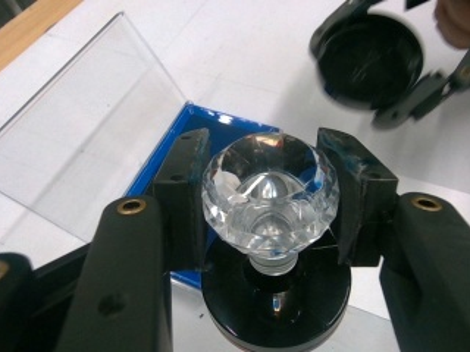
For the round black cap, is its width over 3 cm? Write 1 for yes and 0 for no.
1
distance camera the round black cap
Roughly is fine.
17 cm
